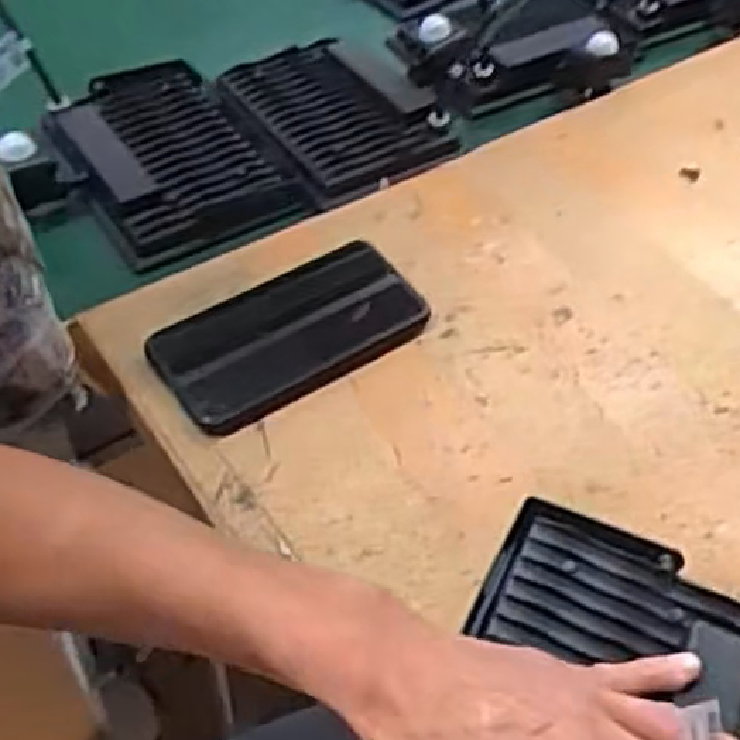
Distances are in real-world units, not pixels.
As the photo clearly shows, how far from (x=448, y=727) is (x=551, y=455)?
0.22 meters

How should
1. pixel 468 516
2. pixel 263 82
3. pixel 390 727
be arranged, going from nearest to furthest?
pixel 390 727
pixel 468 516
pixel 263 82

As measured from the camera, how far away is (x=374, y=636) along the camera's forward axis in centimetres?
39.8

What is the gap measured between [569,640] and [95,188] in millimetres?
464

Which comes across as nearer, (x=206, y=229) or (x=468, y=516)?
(x=468, y=516)

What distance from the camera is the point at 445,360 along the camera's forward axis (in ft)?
1.98

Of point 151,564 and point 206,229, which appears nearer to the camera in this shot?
point 151,564

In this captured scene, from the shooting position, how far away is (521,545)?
1.626ft

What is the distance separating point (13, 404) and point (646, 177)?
46.5 cm

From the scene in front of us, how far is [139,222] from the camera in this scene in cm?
69.9

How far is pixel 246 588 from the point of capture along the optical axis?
40.4 cm

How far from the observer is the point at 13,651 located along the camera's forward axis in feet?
4.09

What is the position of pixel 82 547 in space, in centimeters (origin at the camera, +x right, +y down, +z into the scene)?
(-11.7, 7.2, 41.3)

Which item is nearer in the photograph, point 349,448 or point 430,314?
point 349,448

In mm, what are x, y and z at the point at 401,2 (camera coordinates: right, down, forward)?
(30, -352, 949)

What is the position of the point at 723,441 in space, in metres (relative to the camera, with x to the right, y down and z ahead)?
(0.203, 0.041, 0.575)

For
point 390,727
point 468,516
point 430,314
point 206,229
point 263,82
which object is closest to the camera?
point 390,727

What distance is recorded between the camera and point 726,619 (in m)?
0.47

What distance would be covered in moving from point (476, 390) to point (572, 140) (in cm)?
27.7

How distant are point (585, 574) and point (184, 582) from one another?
0.20 m

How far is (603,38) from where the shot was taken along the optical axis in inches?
31.22

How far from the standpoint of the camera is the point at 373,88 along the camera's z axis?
0.81m

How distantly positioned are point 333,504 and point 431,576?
0.06 metres
